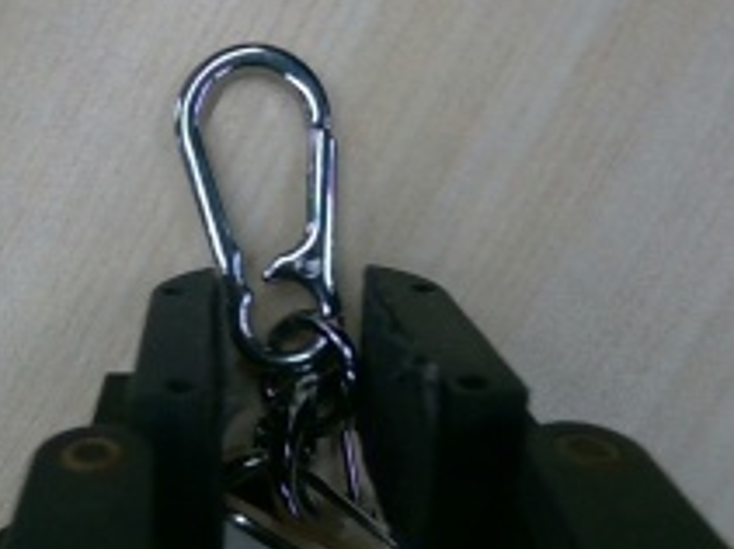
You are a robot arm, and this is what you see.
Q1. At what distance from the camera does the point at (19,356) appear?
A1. Approximately 4.2 in.

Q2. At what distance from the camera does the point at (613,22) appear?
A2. Approximately 4.6 in.

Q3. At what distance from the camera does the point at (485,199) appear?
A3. Approximately 4.5 in.

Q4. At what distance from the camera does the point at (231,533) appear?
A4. Approximately 3.0 in.

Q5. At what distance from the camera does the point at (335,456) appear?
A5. Approximately 3.8 in.

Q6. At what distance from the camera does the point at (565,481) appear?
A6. Approximately 2.7 in.

